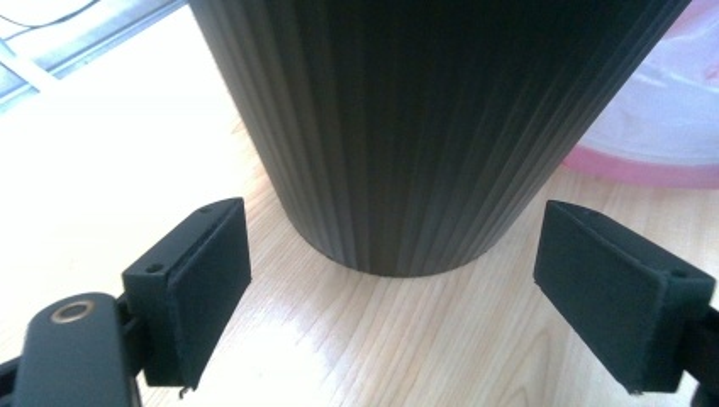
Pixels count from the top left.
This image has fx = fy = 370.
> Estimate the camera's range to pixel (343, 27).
Estimated at 103 mm.
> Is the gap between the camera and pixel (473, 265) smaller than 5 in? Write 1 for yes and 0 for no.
0
